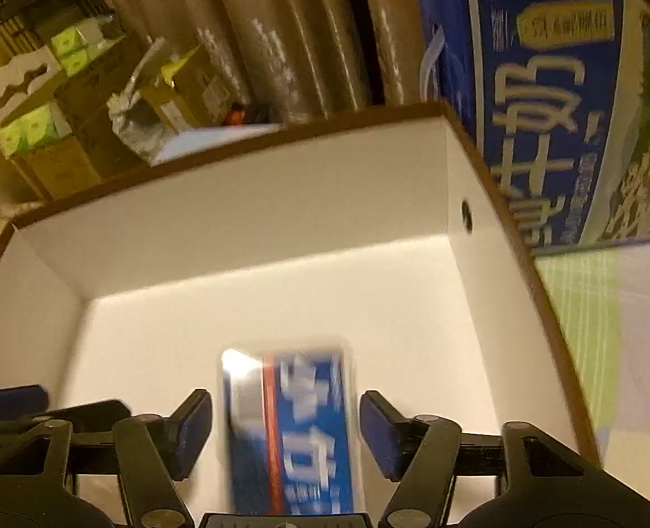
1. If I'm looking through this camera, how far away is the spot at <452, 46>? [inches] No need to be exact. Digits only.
8
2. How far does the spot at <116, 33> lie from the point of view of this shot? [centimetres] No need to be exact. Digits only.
103
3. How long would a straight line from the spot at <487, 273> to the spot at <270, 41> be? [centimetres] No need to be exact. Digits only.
143
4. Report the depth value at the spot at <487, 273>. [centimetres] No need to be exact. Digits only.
22
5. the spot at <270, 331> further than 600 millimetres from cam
no
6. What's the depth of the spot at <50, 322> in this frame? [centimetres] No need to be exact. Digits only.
30
